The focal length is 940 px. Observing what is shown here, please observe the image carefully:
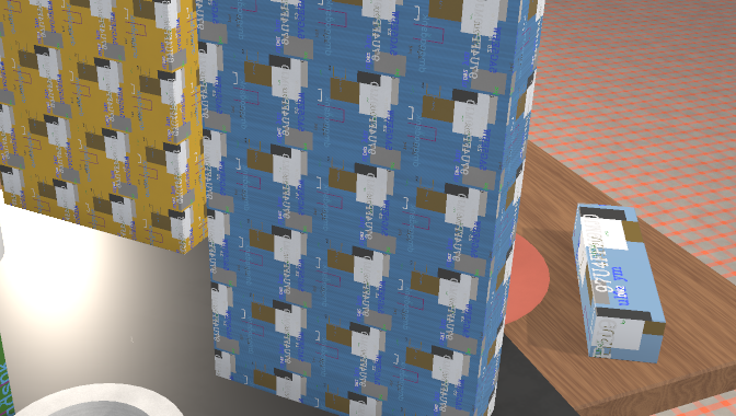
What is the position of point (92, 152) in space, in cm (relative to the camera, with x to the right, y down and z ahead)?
(-23.3, -4.7, 79.5)

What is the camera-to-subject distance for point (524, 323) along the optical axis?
0.728m

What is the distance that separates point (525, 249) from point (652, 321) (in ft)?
0.509

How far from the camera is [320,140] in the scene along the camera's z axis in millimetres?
538

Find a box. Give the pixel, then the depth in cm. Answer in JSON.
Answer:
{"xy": [366, 178], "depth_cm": 53.6}

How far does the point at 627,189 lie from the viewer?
8.640ft

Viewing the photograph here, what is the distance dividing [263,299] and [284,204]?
7.5 centimetres

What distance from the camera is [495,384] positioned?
0.621m

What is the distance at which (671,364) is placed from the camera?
688 mm

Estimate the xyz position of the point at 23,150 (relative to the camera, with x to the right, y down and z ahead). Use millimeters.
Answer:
(-303, -51, 829)

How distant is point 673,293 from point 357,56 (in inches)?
15.79

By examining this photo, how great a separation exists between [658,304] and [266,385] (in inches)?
11.46

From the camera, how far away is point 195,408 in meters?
0.626

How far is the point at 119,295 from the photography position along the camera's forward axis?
2.438ft

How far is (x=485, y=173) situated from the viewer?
0.503 metres
